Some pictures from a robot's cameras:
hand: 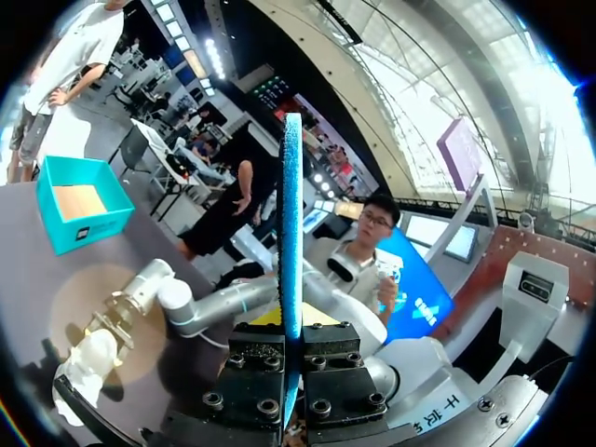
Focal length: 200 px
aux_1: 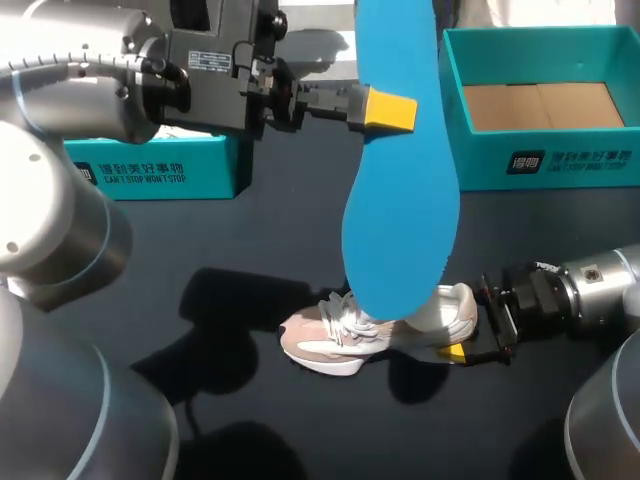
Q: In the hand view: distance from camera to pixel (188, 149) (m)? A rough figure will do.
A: Approximately 2.9 meters.
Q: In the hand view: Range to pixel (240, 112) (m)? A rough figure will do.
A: Approximately 5.4 meters.
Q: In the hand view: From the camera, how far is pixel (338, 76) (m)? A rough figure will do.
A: Approximately 4.2 meters.
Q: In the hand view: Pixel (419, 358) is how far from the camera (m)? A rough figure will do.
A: Approximately 0.3 meters.
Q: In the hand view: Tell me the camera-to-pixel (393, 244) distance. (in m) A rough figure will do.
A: Approximately 1.3 meters.
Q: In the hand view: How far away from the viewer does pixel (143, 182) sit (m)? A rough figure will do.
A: Approximately 2.2 meters.
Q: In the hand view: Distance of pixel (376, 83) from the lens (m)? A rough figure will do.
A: Approximately 4.0 meters.
